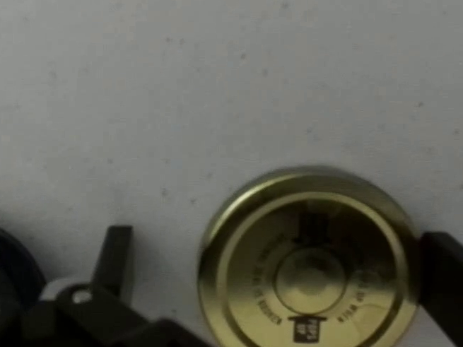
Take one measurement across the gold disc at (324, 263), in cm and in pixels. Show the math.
True span ≈ 6.5 cm
Endpoints: (200, 268), (416, 260)
Span in pixels = √((416 - 200)² + (268 - 260)²) = 216 px
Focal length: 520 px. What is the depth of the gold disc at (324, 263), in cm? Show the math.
Distance from the camera = focal length × true span / span in pixels = 520 × 6.5 / 216 = 15.6 cm
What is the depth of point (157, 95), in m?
0.150
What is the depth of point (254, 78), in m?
0.149
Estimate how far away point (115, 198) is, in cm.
15.6
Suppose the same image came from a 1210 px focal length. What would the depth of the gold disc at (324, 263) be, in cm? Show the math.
Distance from the camera = focal length × true span / span in pixels = 1210 × 6.5 / 216 = 36.4 cm
